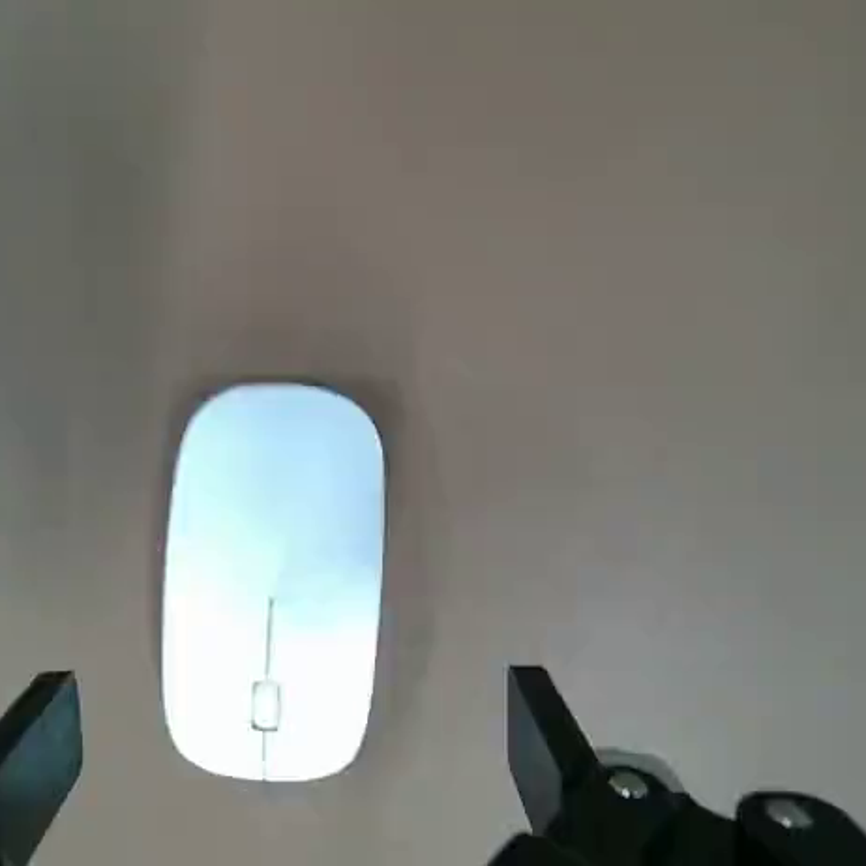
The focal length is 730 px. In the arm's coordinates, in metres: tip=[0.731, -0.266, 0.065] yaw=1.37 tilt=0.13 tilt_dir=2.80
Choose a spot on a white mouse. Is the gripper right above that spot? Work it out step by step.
White mouse: at (276, 578)
Where the gripper would land: (306, 620)
Error right in the image ~ -0.007 m
Error up in the image ~ 0.012 m
Image right, in the arm's axes = (cos(yaw), sin(yaw)) = (cos(1.37), sin(1.37)) = (0.199, 0.980)
Image up, in the arm's axes = (-sin(yaw), cos(yaw)) = (-0.980, 0.199)
Move = error right * image right + error up * image up = -0.007 * (0.199, 0.980) + 0.012 * (-0.980, 0.199) = (-0.013, -0.004) m
New position = tip + move = (0.731, -0.266) + (-0.013, -0.004) = (0.718, -0.270) m
Length of the move = sqrt((-0.013)**2 + (-0.004)**2) = 0.014 m
Lined up (within 0.02 m)? 0.014 < 0.02, so yes
